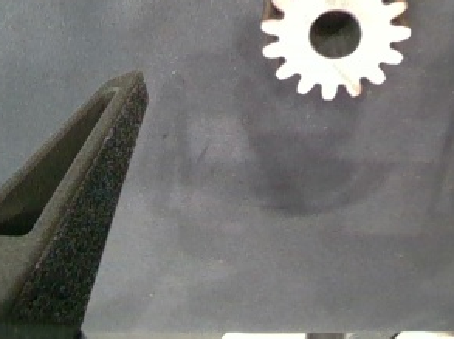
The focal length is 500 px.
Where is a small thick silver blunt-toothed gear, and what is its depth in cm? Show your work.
Position in the image: (337, 5)
Endpoints: (262, 30), (398, 21)
Apparent size = sqrt((398 - 262)^2 + (30 - 21)^2) = 136 px
Physical size: about 3.9 cm
Distance = focal length * physical size / apparent size = 500 * 3.9 / 136 = 14.3 cm
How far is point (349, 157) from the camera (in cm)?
19.4
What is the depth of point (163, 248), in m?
0.217
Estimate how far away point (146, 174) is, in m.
0.195
